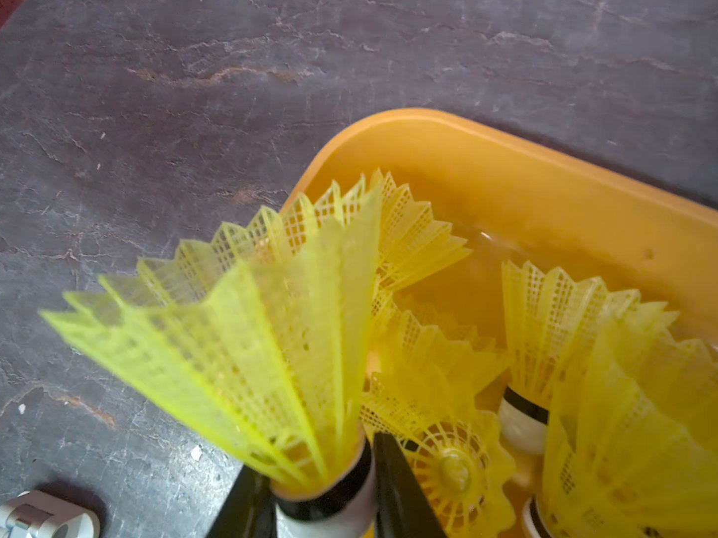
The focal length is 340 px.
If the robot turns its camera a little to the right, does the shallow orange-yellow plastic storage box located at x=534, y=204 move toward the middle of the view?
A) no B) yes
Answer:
B)
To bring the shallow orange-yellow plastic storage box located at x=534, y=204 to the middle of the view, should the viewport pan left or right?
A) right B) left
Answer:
A)
